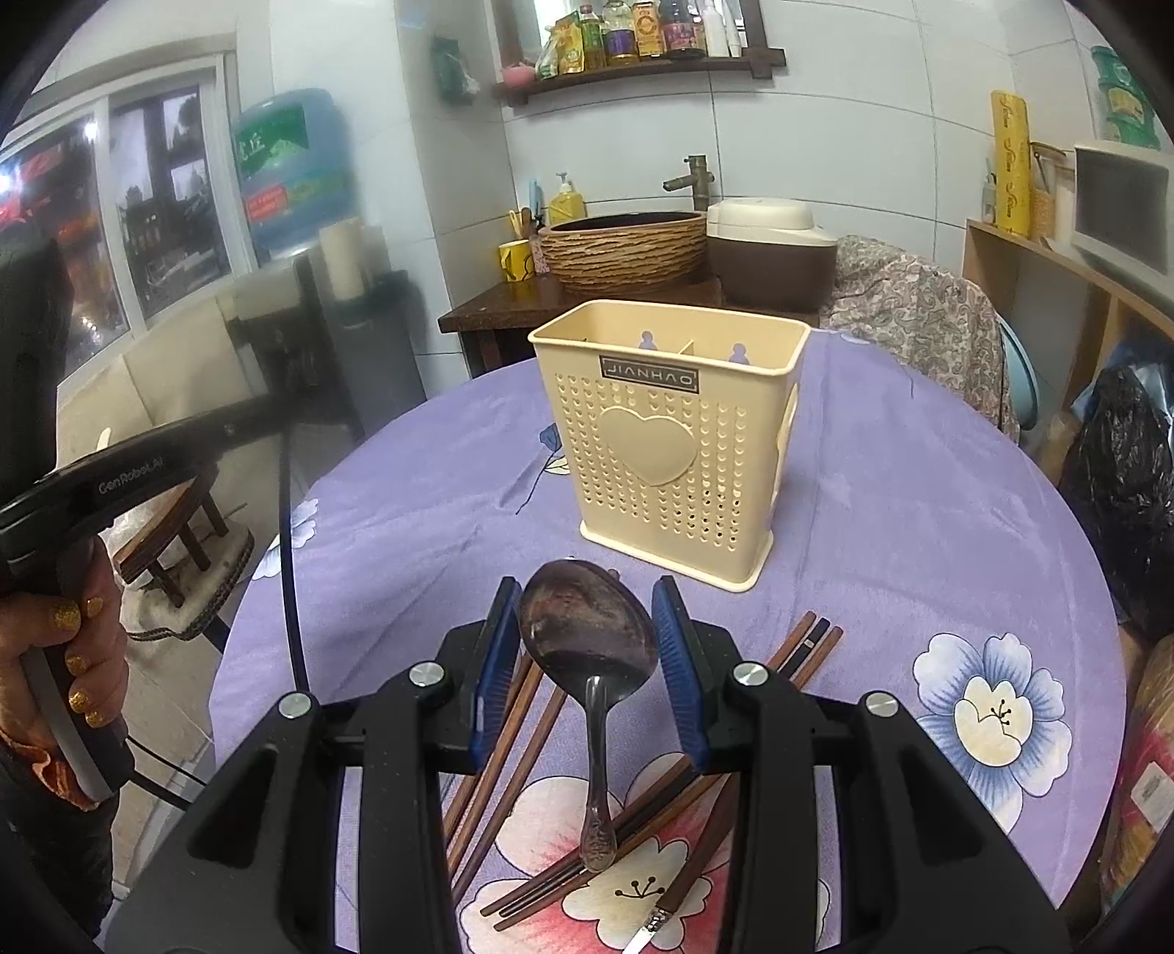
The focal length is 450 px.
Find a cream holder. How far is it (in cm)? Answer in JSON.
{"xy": [664, 448], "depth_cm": 23.2}
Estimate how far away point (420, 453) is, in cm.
45.1
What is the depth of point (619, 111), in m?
0.898
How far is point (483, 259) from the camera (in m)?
1.060
